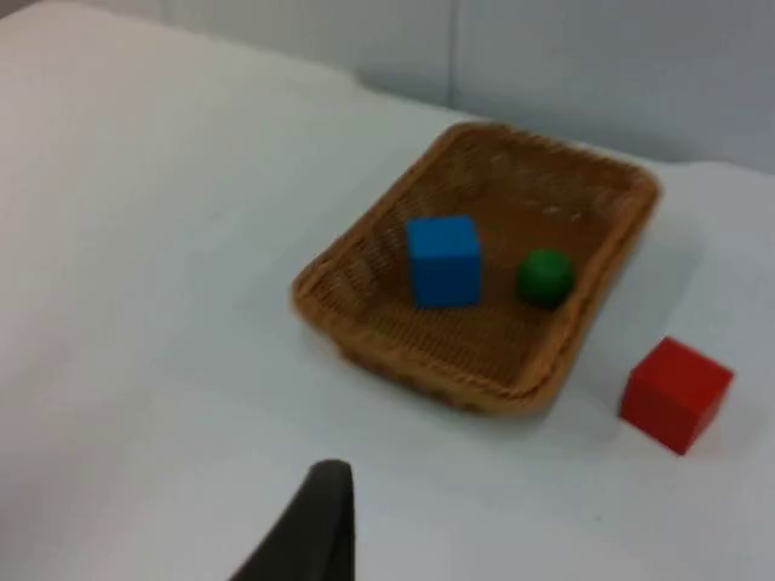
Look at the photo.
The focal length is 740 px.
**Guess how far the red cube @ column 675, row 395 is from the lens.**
46.5 centimetres

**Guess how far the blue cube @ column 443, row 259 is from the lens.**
53.0 centimetres

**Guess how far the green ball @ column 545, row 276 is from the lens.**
54.9 centimetres

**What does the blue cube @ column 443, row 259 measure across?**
5.2 centimetres

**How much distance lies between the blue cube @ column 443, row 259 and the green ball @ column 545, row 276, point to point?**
8.0 centimetres

